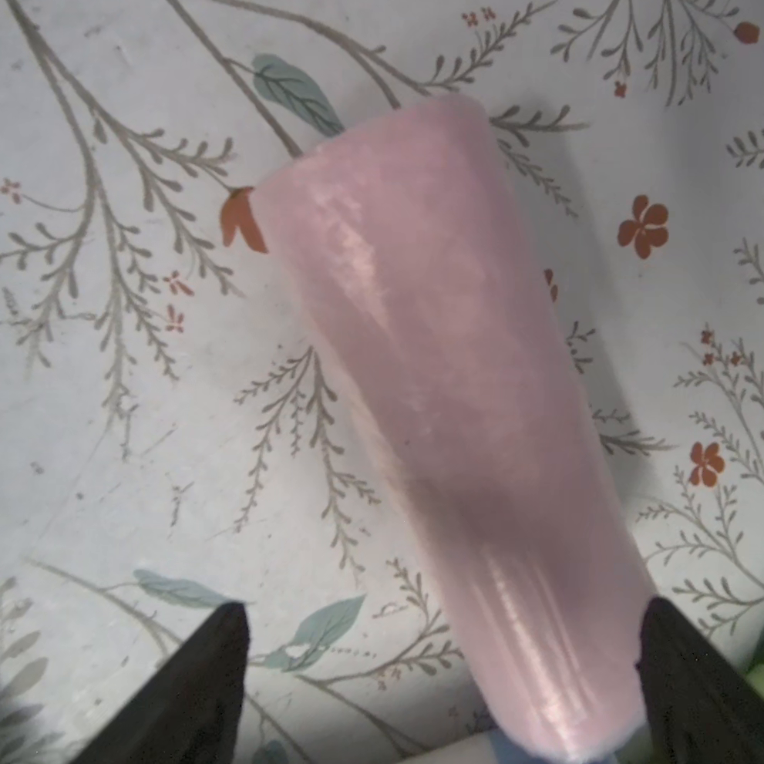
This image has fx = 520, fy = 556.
Measure the gap from the fingertips to the pale pink roll.
The straight-line distance between the gripper tips and the pale pink roll is 0.069 m.
